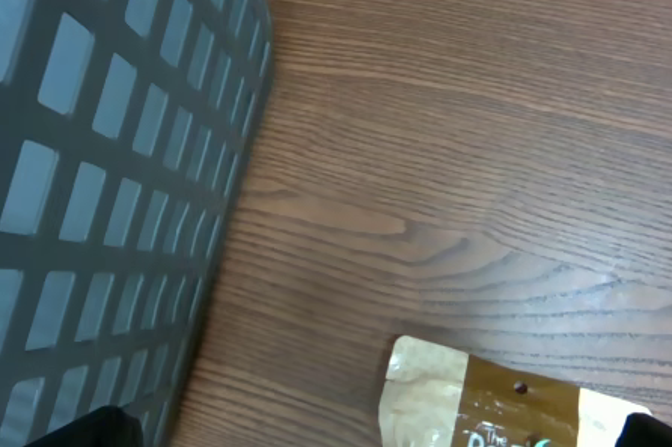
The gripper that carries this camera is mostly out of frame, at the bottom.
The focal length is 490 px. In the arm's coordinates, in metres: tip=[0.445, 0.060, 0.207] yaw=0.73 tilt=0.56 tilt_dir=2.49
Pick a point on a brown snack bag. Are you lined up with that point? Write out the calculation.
Brown snack bag: at (469, 411)
Going straight down, the gripper lands at: (408, 353)
Gap right in the image: about 0.034 m
Gap up in the image: about -0.031 m
Image right, in the arm's axes = (cos(yaw), sin(yaw)) = (cos(0.73), sin(0.73)) = (0.745, 0.667)
Image up, in the arm's axes = (-sin(yaw), cos(yaw)) = (-0.667, 0.745)
Move = gap right * image right + gap up * image up = 0.034 * (0.745, 0.667) + (-0.031) * (-0.667, 0.745) = (0.046, 0.000) m
New position = tip + move = (0.445, 0.060) + (0.046, 0.000) = (0.491, 0.060) m
Distance to move = sqrt(0.046^2 + 0.000^2) = 0.046 m
Lined up (within 0.02 m)? 0.046 >= 0.02, so no
